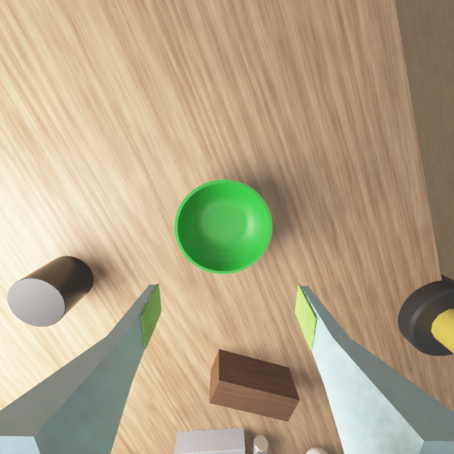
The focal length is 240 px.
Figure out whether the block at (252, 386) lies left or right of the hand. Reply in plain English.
To reach the block at (252, 386), the hand has to go right.
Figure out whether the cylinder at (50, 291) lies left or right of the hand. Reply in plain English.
To reach the cylinder at (50, 291), the hand has to go left.
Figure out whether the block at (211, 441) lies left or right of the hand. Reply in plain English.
To reach the block at (211, 441), the hand has to go left.
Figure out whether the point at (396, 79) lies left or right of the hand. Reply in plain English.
To reach the point at (396, 79), the hand has to go right.
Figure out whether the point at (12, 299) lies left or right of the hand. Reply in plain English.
To reach the point at (12, 299), the hand has to go left.
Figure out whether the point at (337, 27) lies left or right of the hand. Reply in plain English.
To reach the point at (337, 27), the hand has to go right.
